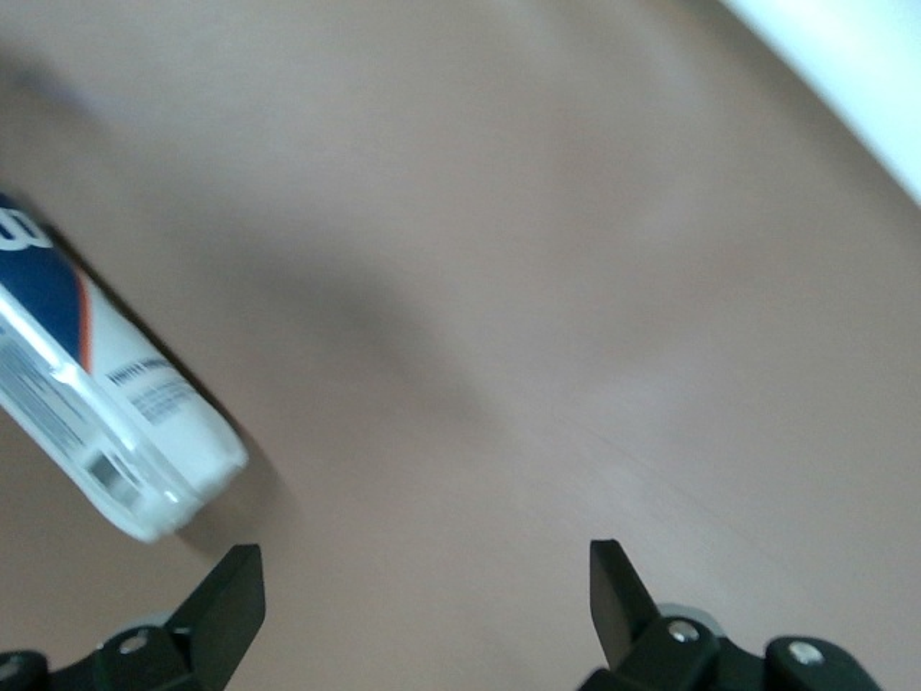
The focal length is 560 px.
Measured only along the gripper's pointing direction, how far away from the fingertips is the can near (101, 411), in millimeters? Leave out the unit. 116
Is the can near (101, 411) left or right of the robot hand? left
